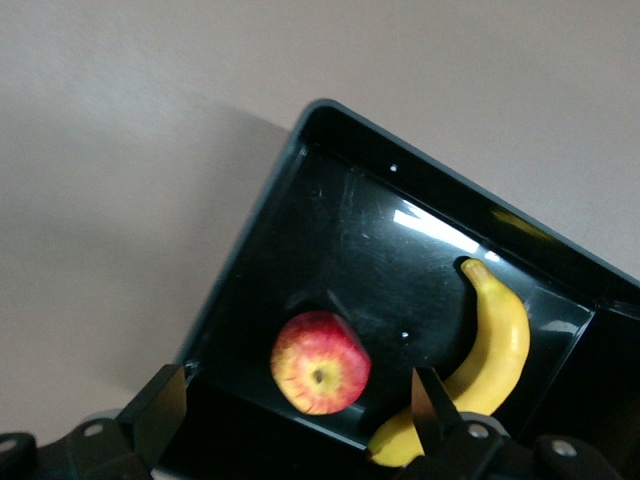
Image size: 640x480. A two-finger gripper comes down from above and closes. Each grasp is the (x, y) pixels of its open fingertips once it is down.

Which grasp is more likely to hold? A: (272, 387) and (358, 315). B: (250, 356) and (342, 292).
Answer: A

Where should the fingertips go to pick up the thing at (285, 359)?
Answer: [[260, 366], [376, 345]]

